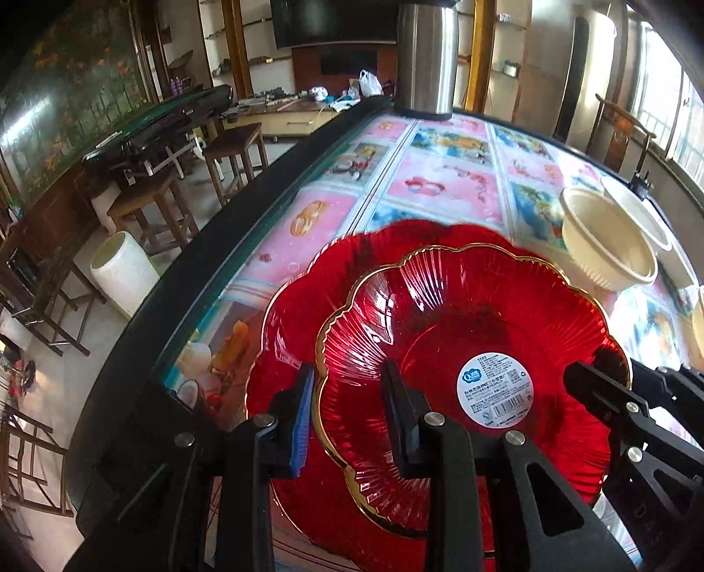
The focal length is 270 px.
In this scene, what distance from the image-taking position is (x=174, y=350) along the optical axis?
16.6cm

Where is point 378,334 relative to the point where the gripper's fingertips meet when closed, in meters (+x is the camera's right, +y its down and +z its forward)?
(0.015, -0.016, 0.009)

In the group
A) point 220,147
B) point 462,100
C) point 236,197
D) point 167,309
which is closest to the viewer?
point 167,309

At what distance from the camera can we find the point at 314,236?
8.78 inches

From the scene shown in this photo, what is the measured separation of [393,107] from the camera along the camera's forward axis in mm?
482

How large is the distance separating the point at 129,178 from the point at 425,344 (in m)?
2.314

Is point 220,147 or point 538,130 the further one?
point 538,130

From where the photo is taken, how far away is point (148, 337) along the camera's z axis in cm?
17.2

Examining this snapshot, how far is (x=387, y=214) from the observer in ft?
0.799

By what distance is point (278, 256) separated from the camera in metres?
0.212

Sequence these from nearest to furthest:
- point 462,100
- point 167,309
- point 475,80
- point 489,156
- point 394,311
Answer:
point 394,311
point 167,309
point 489,156
point 475,80
point 462,100

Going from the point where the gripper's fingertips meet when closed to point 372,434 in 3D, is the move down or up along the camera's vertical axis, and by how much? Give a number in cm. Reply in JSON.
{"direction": "down", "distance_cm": 2.6}

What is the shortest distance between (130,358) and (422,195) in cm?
31.3

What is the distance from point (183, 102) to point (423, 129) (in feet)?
5.018

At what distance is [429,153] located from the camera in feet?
1.082

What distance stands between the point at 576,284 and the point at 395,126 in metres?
0.373

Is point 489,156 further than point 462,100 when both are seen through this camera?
No

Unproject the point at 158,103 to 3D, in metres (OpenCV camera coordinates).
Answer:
(-2.044, -2.081, 1.776)

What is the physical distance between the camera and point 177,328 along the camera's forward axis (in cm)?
17.3

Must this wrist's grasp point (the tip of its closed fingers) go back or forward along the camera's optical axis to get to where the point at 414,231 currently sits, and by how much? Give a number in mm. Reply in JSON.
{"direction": "forward", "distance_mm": 33}

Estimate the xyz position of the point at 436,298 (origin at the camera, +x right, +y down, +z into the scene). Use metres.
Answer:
(0.051, 0.000, 0.153)

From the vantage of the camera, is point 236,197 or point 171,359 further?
point 236,197

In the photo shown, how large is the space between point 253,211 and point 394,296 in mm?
185

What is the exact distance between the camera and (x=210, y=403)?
0.144 m

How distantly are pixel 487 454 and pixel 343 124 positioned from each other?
0.491 meters

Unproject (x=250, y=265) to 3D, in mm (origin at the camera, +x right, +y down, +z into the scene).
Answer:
(-80, -26, 209)

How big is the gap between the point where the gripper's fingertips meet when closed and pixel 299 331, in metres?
0.030
